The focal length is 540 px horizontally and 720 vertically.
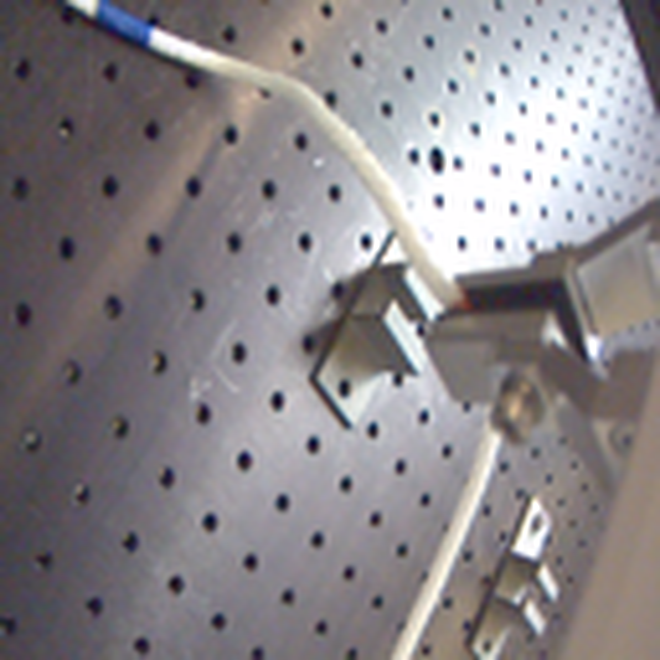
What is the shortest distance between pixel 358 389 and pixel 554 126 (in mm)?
225

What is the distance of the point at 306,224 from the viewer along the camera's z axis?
241 millimetres

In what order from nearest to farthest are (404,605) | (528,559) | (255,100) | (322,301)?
(255,100) → (322,301) → (404,605) → (528,559)

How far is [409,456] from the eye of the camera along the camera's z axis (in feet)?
0.91

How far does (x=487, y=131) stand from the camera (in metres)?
0.31

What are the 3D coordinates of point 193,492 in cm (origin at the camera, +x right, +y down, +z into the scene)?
(-5.7, 4.8, 21.1)

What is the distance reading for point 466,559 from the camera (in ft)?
1.02

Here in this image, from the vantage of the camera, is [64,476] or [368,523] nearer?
[64,476]

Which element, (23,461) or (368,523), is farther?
(368,523)

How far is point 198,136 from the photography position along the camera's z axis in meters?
0.21

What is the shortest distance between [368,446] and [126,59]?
0.17m

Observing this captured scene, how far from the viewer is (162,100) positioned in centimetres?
20.1

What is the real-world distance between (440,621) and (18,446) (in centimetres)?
23.5

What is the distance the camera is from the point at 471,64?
307 millimetres

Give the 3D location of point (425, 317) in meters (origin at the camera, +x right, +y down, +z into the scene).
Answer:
(0.042, -0.006, 0.248)

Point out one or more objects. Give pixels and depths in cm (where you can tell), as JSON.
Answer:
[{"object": "metal fixture", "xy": [378, 337], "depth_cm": 24.5}, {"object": "cable", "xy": [348, 141]}, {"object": "perforated black counter", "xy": [157, 440], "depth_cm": 20.2}]

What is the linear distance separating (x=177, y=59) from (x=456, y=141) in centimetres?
16.3

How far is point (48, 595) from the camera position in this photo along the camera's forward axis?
0.18 meters
